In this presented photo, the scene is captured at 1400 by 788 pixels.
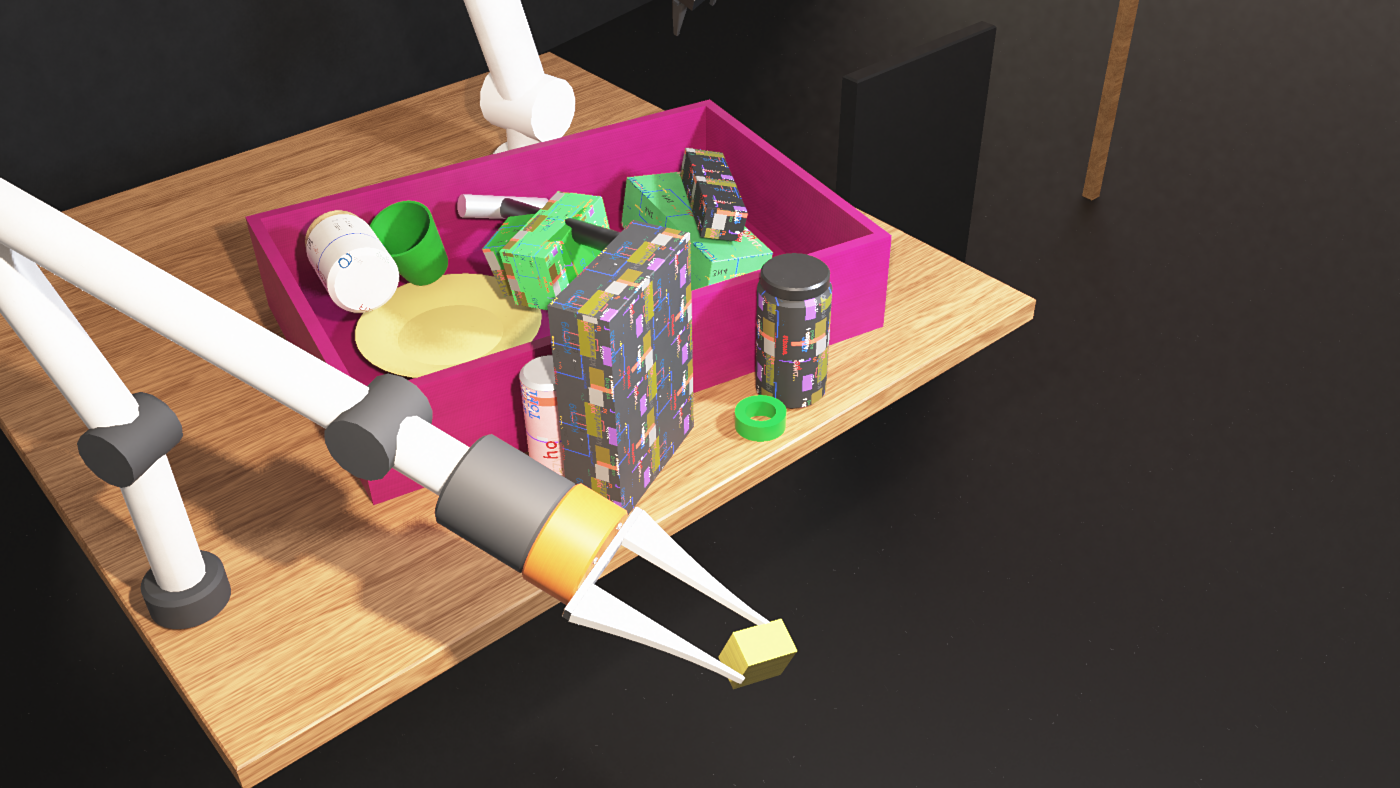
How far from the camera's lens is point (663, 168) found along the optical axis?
1663 millimetres

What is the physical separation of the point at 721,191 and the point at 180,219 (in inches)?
29.08

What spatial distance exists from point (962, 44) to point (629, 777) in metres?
1.56

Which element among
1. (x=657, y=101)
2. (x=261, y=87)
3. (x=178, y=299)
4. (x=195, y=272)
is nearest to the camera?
(x=178, y=299)

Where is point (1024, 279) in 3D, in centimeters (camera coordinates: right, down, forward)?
(81.9, -28.9, 321.3)

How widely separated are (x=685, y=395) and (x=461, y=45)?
3.11m

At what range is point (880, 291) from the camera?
1418 millimetres

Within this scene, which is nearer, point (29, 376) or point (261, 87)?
point (29, 376)

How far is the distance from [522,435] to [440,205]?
39.5 centimetres

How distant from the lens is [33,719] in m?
2.16

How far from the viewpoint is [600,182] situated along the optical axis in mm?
1625

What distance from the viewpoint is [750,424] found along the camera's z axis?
1.28 meters

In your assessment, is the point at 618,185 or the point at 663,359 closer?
the point at 663,359

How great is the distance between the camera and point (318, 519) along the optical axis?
47.65 inches

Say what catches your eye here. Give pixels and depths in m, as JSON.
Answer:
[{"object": "box", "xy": [541, 257], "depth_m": 1.344}]

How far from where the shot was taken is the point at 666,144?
1.64m

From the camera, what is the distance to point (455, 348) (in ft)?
4.65

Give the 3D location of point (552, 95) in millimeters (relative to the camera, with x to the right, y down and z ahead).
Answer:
(-191, -387, 1650)
